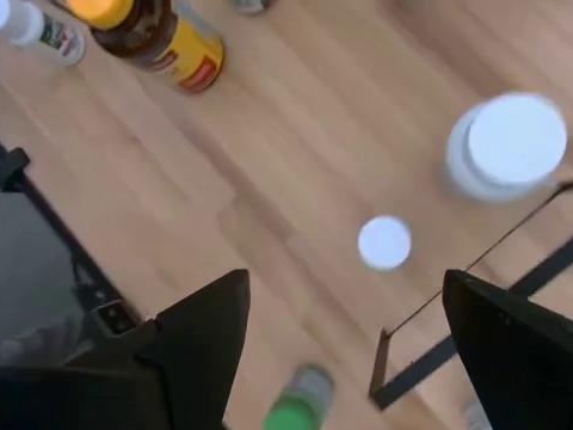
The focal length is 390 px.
Please tell me the depth of the spot at pixel (262, 128) as seen from the camera. Give it in millimetres. A rough figure will do. Just the number. Answer: 389
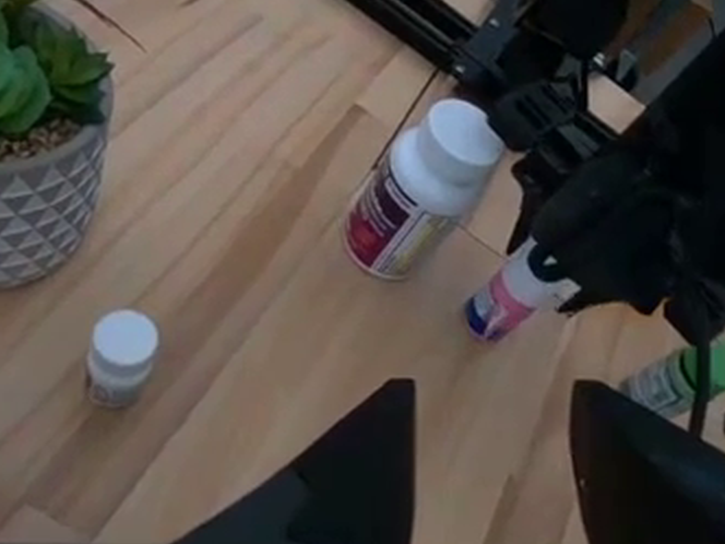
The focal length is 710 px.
Please tell me the depth of the spot at pixel (710, 154) as seen from the camera. Give it in millimetres. A rough figure will do. Just the number. Answer: 298
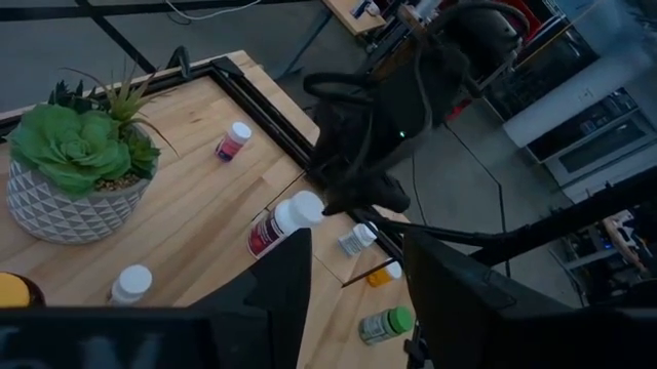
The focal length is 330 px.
Please tell me the depth of the spot at pixel (544, 58) as seen from the camera. Give it in millimetres. A rough figure will do. Just the number. Answer: 5014
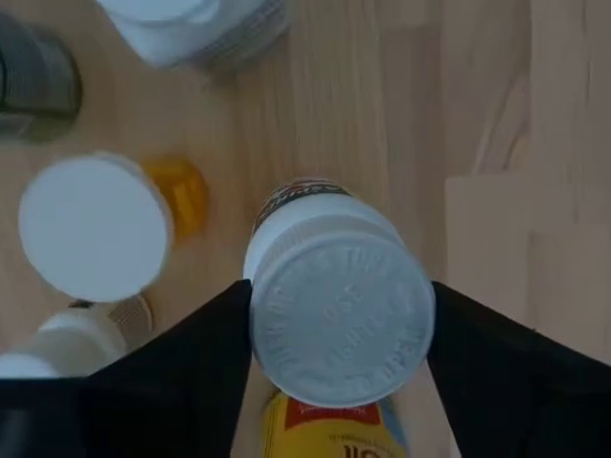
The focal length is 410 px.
Please tell me the depth of the spot at pixel (74, 52) as seen from the camera. Give it in millimetres. A rough figure will do. Just the number. Answer: 177
